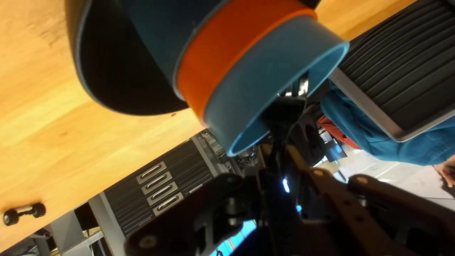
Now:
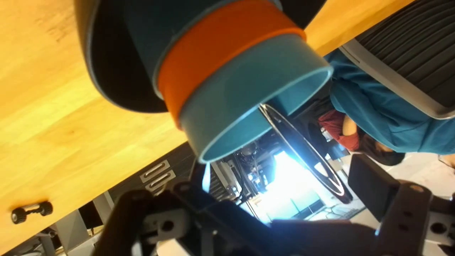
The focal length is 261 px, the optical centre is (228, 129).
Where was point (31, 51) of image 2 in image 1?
[23, 54]
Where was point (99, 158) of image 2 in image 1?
[93, 159]
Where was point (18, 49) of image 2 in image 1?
[10, 52]
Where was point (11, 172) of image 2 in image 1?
[4, 174]
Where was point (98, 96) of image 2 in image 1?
[89, 99]
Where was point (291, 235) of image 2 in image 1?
on the gripper
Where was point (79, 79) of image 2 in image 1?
[72, 81]
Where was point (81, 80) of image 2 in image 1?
[74, 83]
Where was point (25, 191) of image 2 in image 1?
[17, 192]
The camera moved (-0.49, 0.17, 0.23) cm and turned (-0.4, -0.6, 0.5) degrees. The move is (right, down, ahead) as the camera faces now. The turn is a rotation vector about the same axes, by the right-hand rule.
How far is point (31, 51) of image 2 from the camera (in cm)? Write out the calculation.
In image 1: (23, 54)
Lens distortion: small
Without the rotation = (23, 54) rotated by (0.4, 0.6, -0.5) degrees = (26, 54)
Parallax in x = 26 − 31 = -5 px, too small to triangulate
Estimated depth ≈ 17.3 cm
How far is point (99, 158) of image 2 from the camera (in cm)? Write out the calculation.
In image 1: (93, 159)
Lens distortion: small
Without the rotation = (93, 159) rotated by (0.4, 0.6, -0.5) degrees = (97, 158)
Parallax in x = 97 − 99 = -2 px, too small to triangulate
Estimated depth ≈ 38.2 cm
